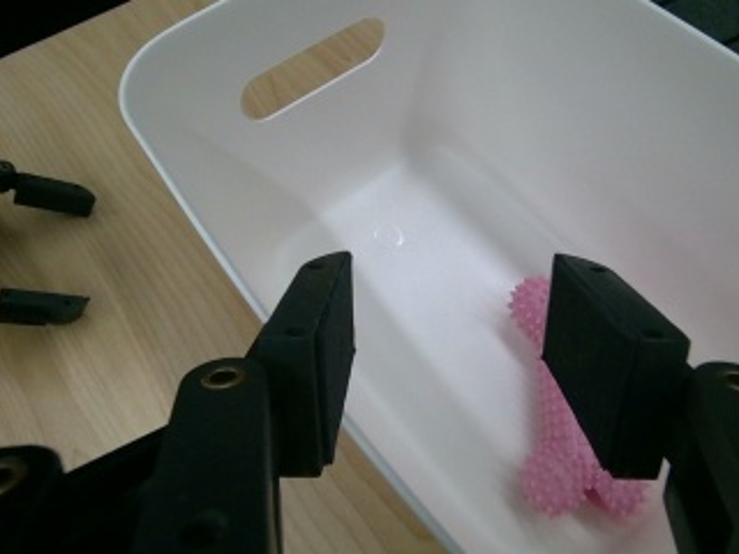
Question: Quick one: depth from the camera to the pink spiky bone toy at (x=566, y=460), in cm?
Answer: Roughly 21.7cm from the viewpoint.

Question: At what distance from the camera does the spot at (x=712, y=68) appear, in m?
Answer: The camera is 0.173m from the spot at (x=712, y=68).

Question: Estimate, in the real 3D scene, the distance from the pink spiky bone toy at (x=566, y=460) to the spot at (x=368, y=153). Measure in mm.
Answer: 203mm or so.

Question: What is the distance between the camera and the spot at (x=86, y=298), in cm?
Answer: It's roughly 29.5cm from the lens.

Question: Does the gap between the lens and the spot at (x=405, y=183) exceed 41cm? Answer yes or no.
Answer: no

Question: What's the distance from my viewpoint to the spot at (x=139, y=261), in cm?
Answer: Approximately 32.3cm.

